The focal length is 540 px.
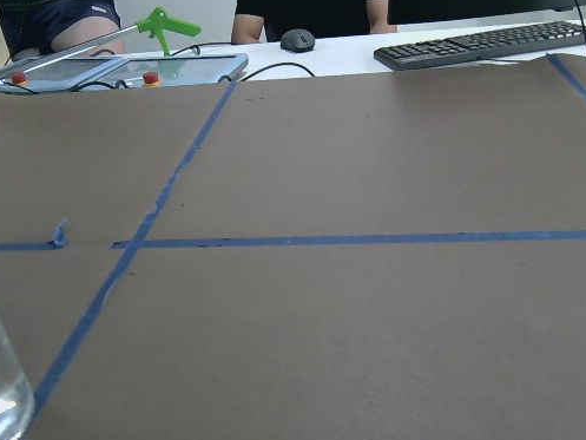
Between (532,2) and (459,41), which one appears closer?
(532,2)

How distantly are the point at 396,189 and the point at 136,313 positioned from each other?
225 millimetres

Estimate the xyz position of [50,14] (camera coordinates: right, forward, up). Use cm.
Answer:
(-73.5, 163.1, 62.2)

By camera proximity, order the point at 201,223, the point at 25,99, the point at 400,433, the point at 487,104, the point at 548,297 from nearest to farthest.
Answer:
the point at 400,433, the point at 548,297, the point at 201,223, the point at 487,104, the point at 25,99

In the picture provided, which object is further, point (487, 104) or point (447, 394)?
point (487, 104)

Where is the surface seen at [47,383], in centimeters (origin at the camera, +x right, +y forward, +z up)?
(-12.8, 27.9, -8.6)

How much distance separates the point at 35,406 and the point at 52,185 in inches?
10.98

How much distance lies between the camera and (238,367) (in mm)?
281

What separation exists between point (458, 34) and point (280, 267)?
1049 millimetres

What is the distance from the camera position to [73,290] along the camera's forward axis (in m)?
0.350

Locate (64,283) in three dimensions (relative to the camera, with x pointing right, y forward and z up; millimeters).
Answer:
(-153, 357, -43)

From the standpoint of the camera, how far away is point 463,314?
305 mm

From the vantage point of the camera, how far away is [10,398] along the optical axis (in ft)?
0.805

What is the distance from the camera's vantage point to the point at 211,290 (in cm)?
34.0

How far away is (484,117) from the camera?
55.6 centimetres

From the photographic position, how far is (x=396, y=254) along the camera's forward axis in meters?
0.360

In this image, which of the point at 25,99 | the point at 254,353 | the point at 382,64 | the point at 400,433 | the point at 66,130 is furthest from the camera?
the point at 382,64

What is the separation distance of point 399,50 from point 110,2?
106.0cm

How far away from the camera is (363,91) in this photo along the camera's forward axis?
0.659m

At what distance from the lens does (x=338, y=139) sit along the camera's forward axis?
538mm

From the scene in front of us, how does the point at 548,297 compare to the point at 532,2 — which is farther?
the point at 532,2

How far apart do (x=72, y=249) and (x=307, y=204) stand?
0.180 meters

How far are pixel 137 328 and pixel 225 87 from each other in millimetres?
472
